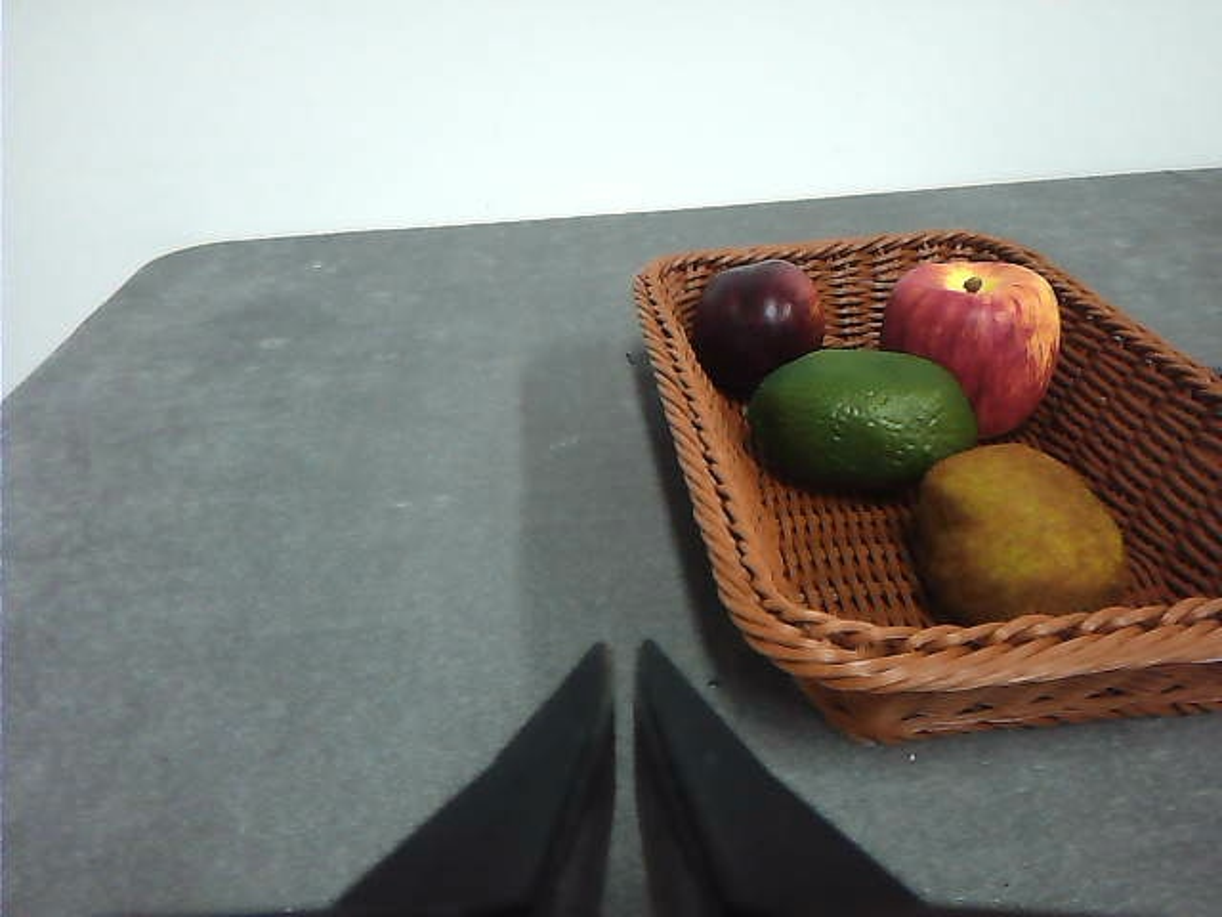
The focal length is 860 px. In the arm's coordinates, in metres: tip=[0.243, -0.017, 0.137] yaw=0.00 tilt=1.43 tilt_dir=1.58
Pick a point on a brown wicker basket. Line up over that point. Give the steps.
Brown wicker basket: at (841, 633)
Going straight down, the gripper lands: below the image
Gap right in the image ≈ 0.047 m
Gap up in the image ≈ 0.069 m
Image right, in the arm's axes = (cos(yaw), sin(yaw)) = (cos(0.00), sin(0.00)) = (1.000, 0.000)
Image up, in the arm's axes = (-sin(yaw), cos(yaw)) = (0.000, 1.000)
Move = gap right × image right + gap up × image up = 0.047 × (1.000, 0.000) + 0.069 × (0.000, 1.000) = (0.047, 0.069) m
Goal = tip + move = (0.243, -0.017) + (0.047, 0.069) = (0.290, 0.052) m
Distance to move = √(0.047² + 0.069²) = 0.083 m
Lined up already (within 0.02 m)? 0.083 ≥ 0.02, so no
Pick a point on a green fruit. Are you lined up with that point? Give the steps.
Green fruit: at (860, 413)
Going straight down, the gripper lands: below the image
Gap right in the image ≈ 0.080 m
Gap up in the image ≈ 0.188 m
Image right, in the arm's axes = (cos(yaw), sin(yaw)) = (cos(0.00), sin(0.00)) = (1.000, 0.000)
Image up, in the arm's axes = (-sin(yaw), cos(yaw)) = (0.000, 1.000)
Move = gap right × image right + gap up × image up = 0.080 × (1.000, 0.000) + 0.188 × (0.000, 1.000) = (0.080, 0.188) m
Goal = tip + move = (0.243, -0.017) + (0.080, 0.188) = (0.323, 0.171) m
Distance to move = √(0.080² + 0.188²) = 0.204 m
Lined up (within 0.02 m)? 0.204 ≥ 0.02, so no
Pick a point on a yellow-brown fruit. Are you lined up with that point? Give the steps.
Yellow-brown fruit: at (1012, 533)
Going straight down, the gripper lands: below the image
Gap right in the image ≈ 0.108 m
Gap up in the image ≈ 0.119 m
Image right, in the arm's axes = (cos(yaw), sin(yaw)) = (cos(0.00), sin(0.00)) = (1.000, 0.000)
Image up, in the arm's axes = (-sin(yaw), cos(yaw)) = (0.000, 1.000)
Move = gap right × image right + gap up × image up = 0.108 × (1.000, 0.000) + 0.119 × (0.000, 1.000) = (0.108, 0.119) m
Goal = tip + move = (0.243, -0.017) + (0.108, 0.119) = (0.351, 0.102) m
Distance to move = √(0.108² + 0.119²) = 0.161 m
Lined up (within 0.02 m)? 0.161 ≥ 0.02, so no
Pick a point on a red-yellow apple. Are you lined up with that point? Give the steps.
Red-yellow apple: at (978, 331)
Going straight down, the gripper lands: below the image
Gap right in the image ≈ 0.133 m
Gap up in the image ≈ 0.225 m
Image right, in the arm's axes = (cos(yaw), sin(yaw)) = (cos(0.00), sin(0.00)) = (1.000, 0.000)
Image up, in the arm's axes = (-sin(yaw), cos(yaw)) = (0.000, 1.000)
Move = gap right × image right + gap up × image up = 0.133 × (1.000, 0.000) + 0.225 × (0.000, 1.000) = (0.133, 0.225) m
Goal = tip + move = (0.243, -0.017) + (0.133, 0.225) = (0.376, 0.208) m
Distance to move = √(0.133² + 0.225²) = 0.261 m
Lined up (within 0.02 m)? 0.261 ≥ 0.02, so no
